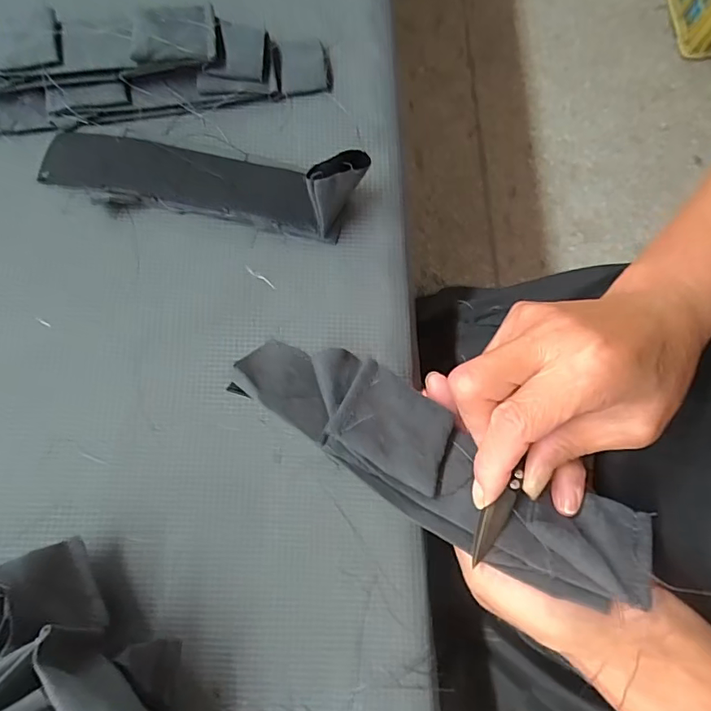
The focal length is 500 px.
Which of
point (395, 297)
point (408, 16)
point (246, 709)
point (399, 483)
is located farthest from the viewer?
point (408, 16)

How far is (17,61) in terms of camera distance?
32.8cm

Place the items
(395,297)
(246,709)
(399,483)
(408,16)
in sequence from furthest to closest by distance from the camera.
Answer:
(408,16) > (395,297) > (246,709) > (399,483)

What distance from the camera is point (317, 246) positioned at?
0.317 metres

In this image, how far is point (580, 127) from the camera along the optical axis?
126.6 centimetres

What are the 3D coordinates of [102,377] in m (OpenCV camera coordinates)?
(-0.148, 0.013, 0.295)

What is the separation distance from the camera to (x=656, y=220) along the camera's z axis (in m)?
1.274

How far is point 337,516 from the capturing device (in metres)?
0.279

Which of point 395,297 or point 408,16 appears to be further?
point 408,16

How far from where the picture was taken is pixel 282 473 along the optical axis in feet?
0.935

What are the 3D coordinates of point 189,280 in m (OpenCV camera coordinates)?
(-0.103, -0.047, 0.313)

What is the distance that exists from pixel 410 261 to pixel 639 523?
1.042 metres

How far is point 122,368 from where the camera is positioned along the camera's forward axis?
29.6 centimetres

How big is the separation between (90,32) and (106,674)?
1.228ft

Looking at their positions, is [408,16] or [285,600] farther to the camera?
[408,16]

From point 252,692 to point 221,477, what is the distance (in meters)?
0.109

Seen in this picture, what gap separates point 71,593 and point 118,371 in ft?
0.390

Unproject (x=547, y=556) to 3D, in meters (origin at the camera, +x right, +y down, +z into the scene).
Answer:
(0.080, 0.083, 0.209)

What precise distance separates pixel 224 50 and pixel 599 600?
1.244 feet

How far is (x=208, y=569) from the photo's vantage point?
271 millimetres

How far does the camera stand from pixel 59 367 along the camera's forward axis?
0.970 ft

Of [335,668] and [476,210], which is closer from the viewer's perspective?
[335,668]

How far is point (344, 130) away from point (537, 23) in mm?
1386
